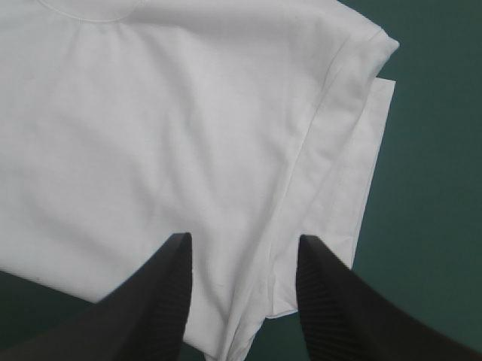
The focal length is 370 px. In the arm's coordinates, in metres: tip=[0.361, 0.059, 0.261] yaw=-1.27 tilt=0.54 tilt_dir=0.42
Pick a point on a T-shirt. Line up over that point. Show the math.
T-shirt: pixel (223, 122)
Where the gripper would land: (255, 241)
Error right in the picture ~ -0.028 m
Error up in the picture ~ 0.099 m
Picture right, in the arm's axes = (cos(yaw), sin(yaw)) = (cos(-1.27), sin(-1.27)) = (0.296, -0.955)
Picture up, in the arm's axes = (-sin(yaw), cos(yaw)) = (0.955, 0.296)
Move = error right * picture right + error up * picture up = -0.028 * (0.296, -0.955) + 0.099 * (0.955, 0.296) = (0.086, 0.056) m
New position = tip + move = (0.361, 0.059) + (0.086, 0.056) = (0.447, 0.115) m
Distance to move = sqrt(0.086**2 + 0.056**2) = 0.103 m
Already lined up (within 0.02 m)? 0.103 >= 0.02, so no
